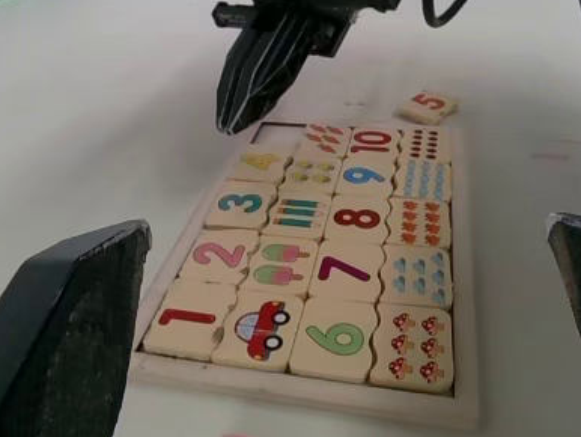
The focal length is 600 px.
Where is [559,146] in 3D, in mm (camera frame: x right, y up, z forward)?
(153, 41, 333)

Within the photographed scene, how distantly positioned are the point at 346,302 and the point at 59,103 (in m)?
0.269

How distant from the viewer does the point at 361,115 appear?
1.236 ft

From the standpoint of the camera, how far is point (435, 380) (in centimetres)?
20.6

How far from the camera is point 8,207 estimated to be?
0.305 metres

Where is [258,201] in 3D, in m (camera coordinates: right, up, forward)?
(-0.016, 0.009, 0.293)

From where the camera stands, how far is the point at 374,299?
0.776 ft

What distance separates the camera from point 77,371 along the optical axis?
2.82 inches

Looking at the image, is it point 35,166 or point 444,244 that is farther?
point 35,166

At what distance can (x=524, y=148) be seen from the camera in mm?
333

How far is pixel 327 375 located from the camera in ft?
0.690

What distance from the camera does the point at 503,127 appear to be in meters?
0.353

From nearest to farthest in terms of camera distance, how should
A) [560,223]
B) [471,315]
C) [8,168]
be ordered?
[560,223], [471,315], [8,168]

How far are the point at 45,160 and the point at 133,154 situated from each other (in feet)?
0.164

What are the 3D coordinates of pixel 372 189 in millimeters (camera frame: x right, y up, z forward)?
(41, 15, 298)

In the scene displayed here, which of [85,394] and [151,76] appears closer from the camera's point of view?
[85,394]

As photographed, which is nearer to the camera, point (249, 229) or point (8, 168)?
point (249, 229)

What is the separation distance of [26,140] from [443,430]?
0.293 meters

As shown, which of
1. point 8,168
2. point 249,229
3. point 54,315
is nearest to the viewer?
point 54,315

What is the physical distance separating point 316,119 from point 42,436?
1.052 feet

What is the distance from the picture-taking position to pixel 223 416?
203mm

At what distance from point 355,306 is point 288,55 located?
0.452 ft

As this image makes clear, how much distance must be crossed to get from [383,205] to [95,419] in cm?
22.2
